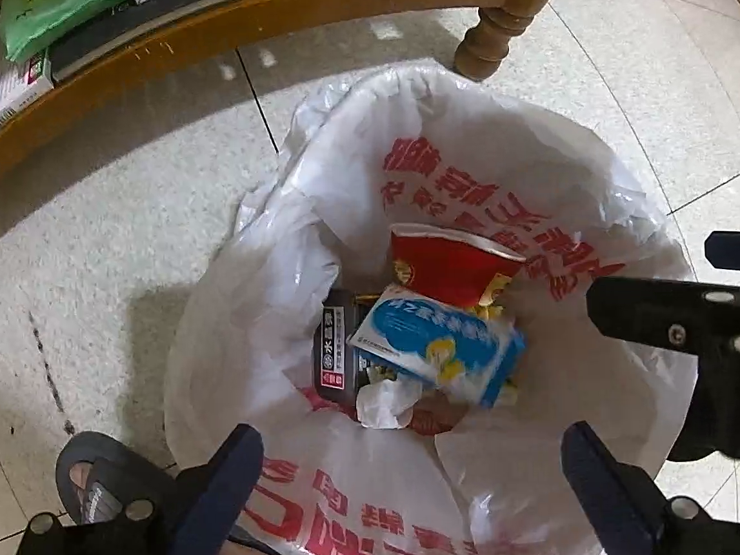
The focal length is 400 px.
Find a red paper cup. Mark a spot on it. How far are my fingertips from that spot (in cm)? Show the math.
Where the fingertips would meet: pixel (410, 420), depth ≈ 13.1 cm
Red paper cup: pixel (447, 264), depth ≈ 30.9 cm
Forward = object depth - fingertip depth = 30.9 - 13.1 = 17.8 cm
Right of the fingertips ≈ 2.9 cm
Down from the fingertips ≈ -7.6 cm
Total distance = sqrt(forward^2 + right^2 + down^2) = sqrt(17.8^2 + 2.9^2 + (-7.6)^2) = 19.6 cm
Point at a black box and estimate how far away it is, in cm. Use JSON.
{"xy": [337, 348], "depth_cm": 32.1}
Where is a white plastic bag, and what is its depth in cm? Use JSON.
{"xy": [350, 193], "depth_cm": 19.1}
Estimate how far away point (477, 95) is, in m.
0.167
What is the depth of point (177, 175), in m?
0.338
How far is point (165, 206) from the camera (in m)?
0.335
